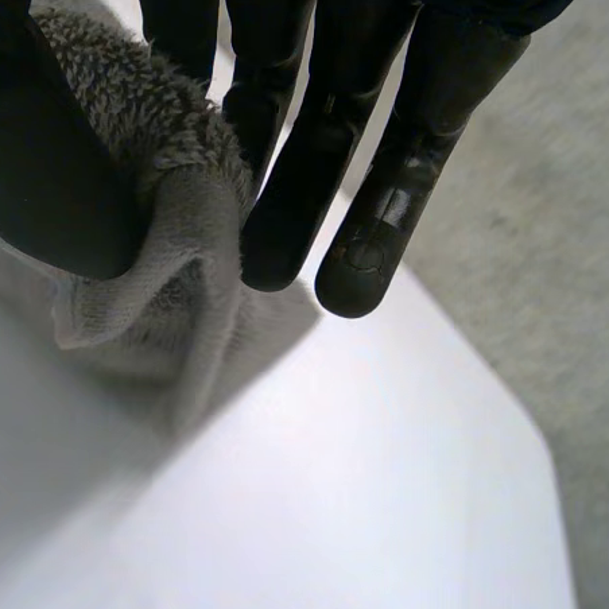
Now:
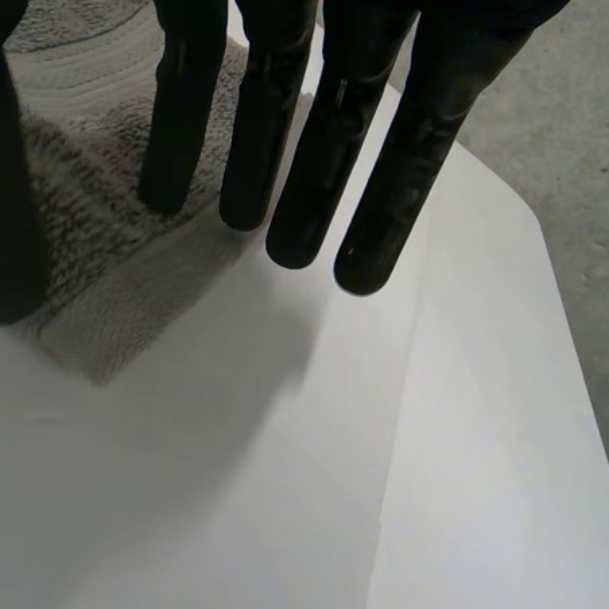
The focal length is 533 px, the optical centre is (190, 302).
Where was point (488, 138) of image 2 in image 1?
[515, 368]
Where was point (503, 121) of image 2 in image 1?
[531, 358]
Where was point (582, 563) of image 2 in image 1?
out of view
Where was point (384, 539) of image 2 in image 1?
out of view
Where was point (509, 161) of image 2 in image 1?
[531, 392]
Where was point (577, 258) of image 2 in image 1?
[581, 490]
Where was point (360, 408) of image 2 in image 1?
out of view
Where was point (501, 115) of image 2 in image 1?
[531, 352]
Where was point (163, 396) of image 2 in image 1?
out of view
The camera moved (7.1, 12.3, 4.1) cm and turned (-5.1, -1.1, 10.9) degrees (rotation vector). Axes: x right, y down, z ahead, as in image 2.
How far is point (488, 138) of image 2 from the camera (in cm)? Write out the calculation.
Same point in image 1: (515, 368)
Lens distortion: small
Without the rotation = (515, 368) rotated by (5.1, 1.1, -10.9) degrees = (531, 257)
Shift in y = 257 − 138 = 119 px
Pixels from centre = 257 − 302 = -45 px
Depth = (focal length × move down − pixels from centre × move ahead) ÷ shift = (533 × 12.3 − (-45) × 4.1) ÷ 119 = (6555.9 − (-184.5)) ÷ 119 = 6740.4 ÷ 119 = 56.6 cm
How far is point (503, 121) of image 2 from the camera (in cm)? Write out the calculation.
Same point in image 1: (531, 358)
Lens distortion: small
Without the rotation = (531, 358) rotated by (5.1, 1.1, -10.9) degrees = (546, 244)
Shift in y = 244 − 121 = 123 px
Pixels from centre = 244 − 302 = -58 px
Depth = (focal length × move down − pixels from centre × move ahead) ÷ shift = (533 × 12.3 − (-58) × 4.1) ÷ 123 = (6555.9 − (-237.8)) ÷ 123 = 6793.7 ÷ 123 = 55.2 cm
